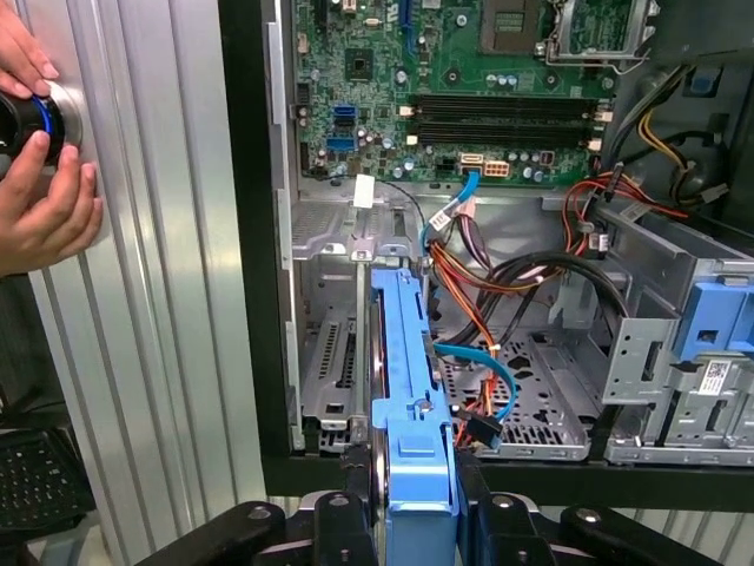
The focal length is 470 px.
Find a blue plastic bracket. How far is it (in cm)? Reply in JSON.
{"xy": [415, 415], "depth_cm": 15.2}
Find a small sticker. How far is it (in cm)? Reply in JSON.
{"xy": [719, 368], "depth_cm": 28.1}
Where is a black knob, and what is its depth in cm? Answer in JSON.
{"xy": [21, 117], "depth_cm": 35.2}
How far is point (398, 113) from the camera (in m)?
0.365
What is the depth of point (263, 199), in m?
0.237
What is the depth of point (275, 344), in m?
0.270
